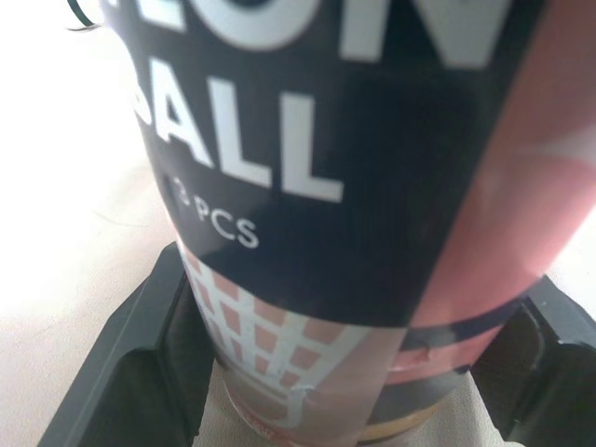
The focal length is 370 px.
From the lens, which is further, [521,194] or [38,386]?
[38,386]

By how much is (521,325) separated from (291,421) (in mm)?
42

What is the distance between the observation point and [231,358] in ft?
0.20

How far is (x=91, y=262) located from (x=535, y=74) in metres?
0.11

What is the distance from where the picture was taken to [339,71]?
3.3cm

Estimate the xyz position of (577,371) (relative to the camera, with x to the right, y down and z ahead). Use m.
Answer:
(0.042, 0.022, 0.054)

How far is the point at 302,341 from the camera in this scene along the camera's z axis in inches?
2.06

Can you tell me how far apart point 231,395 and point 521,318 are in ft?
0.18

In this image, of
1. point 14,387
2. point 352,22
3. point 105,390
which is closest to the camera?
point 352,22

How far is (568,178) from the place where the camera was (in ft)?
0.14

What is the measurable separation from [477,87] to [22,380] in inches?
4.10

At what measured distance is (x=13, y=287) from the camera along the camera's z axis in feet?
0.32

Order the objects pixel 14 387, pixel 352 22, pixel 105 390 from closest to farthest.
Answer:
pixel 352 22 < pixel 105 390 < pixel 14 387

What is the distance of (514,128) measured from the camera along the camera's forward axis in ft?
0.12

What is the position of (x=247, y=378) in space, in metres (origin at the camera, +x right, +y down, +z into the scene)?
(-0.009, 0.027, 0.063)

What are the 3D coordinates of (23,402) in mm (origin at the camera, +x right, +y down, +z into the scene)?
(-60, 39, 79)

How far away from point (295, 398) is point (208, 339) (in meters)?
0.02

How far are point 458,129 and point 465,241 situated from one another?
0.01 metres

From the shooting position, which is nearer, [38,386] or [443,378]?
[443,378]

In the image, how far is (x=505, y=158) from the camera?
37 mm

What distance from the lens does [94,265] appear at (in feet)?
0.34

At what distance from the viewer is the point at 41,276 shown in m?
0.10

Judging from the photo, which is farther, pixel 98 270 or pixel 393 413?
pixel 98 270
